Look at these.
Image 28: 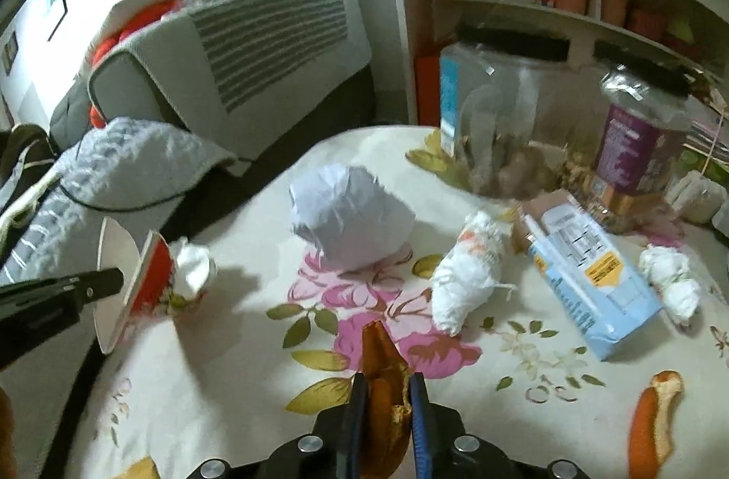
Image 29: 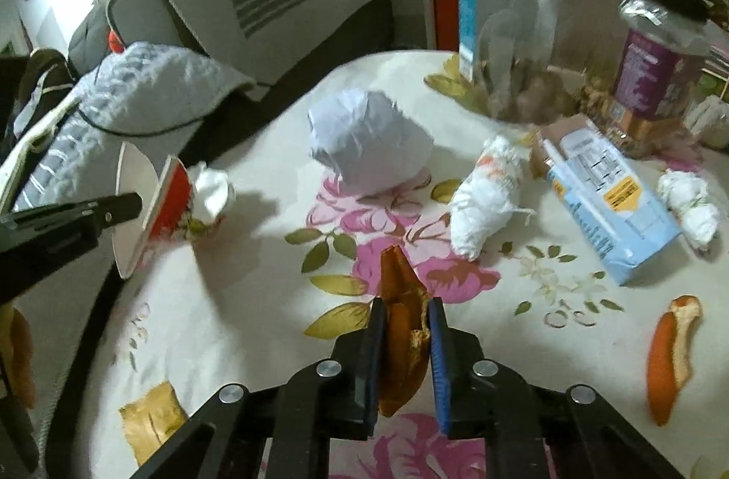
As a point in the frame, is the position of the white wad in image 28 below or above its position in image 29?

Below

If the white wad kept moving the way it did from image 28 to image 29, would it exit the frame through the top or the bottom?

The top

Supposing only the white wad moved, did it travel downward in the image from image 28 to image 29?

No

